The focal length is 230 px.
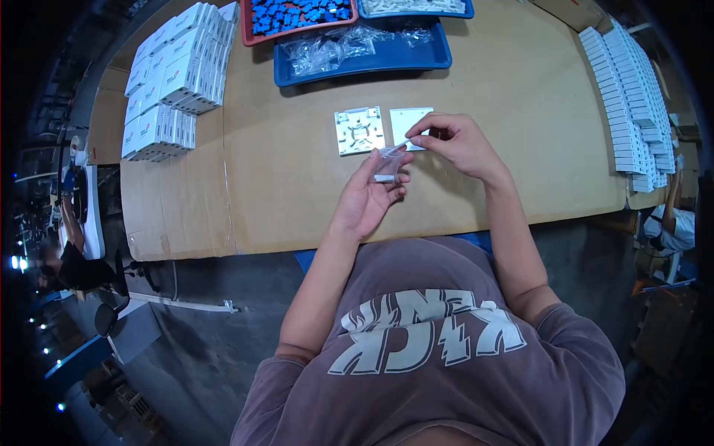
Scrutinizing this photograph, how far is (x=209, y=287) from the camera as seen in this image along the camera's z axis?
1.334 m

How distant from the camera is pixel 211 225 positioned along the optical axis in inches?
18.38

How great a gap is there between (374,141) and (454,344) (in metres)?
0.361

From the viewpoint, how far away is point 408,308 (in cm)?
29.2

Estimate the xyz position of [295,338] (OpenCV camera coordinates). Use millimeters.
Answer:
(-121, 194, 362)

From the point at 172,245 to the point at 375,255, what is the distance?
0.569m

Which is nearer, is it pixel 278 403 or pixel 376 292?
pixel 278 403

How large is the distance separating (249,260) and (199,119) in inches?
39.89

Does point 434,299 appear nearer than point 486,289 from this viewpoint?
Yes

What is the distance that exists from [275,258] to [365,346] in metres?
1.135

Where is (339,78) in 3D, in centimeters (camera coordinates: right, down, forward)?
(-4.8, -30.8, 39.6)

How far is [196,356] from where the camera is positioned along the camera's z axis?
147.4 centimetres

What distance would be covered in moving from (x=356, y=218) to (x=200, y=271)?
1530mm

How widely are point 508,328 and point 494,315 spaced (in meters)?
0.030

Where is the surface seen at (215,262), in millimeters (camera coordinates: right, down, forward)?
(-989, 222, 1301)

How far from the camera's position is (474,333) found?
8.85 inches

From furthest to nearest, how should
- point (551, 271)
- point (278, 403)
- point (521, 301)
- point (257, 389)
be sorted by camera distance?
point (551, 271) > point (521, 301) > point (257, 389) > point (278, 403)

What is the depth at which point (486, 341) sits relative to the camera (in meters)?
0.211

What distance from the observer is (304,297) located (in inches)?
14.72

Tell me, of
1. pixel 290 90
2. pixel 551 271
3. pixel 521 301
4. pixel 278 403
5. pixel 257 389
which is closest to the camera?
pixel 278 403

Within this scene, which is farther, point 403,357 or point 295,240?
point 295,240

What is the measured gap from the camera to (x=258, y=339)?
53.73 inches

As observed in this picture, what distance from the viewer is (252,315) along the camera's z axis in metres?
1.339
